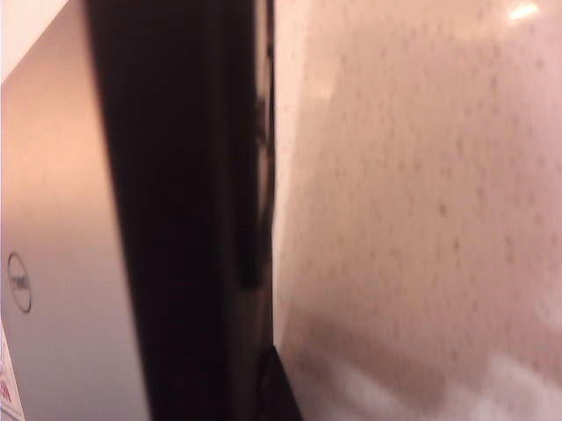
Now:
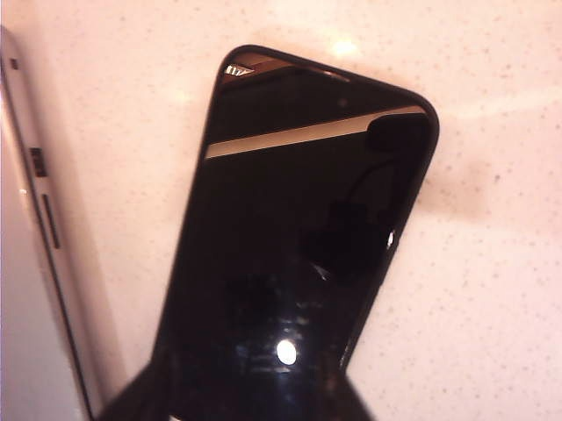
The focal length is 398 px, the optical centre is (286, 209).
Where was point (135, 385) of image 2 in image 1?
on the gripper
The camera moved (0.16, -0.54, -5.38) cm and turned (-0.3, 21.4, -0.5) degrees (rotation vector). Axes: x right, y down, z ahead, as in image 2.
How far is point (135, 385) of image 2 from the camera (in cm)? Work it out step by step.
Same point in image 1: it moves with the camera, so can't triangulate
Depth: about 8.5 cm
